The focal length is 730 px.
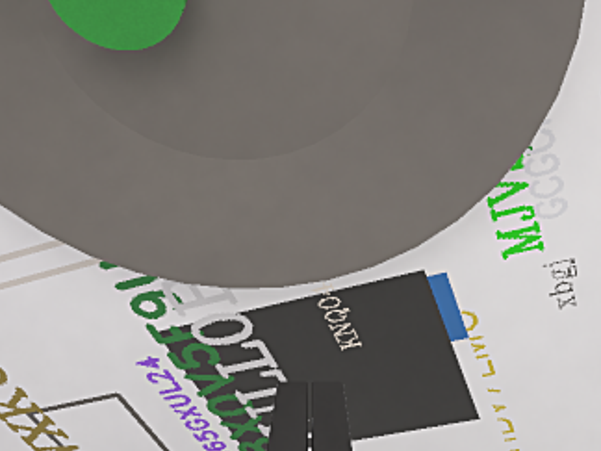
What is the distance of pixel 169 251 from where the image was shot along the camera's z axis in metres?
0.22

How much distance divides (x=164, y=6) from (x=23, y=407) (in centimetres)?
20.2

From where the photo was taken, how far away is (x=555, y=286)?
0.786 feet

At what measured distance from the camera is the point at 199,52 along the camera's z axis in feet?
0.62

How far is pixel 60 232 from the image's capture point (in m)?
0.21

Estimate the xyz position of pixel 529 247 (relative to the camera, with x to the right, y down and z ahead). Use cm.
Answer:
(7.3, 0.7, 23.0)

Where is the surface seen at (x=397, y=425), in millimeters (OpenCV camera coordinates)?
(40, 82, 294)

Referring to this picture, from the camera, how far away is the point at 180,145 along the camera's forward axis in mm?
209

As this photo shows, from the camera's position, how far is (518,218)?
0.22 m

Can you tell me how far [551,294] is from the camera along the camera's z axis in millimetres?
242

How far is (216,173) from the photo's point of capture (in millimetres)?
212
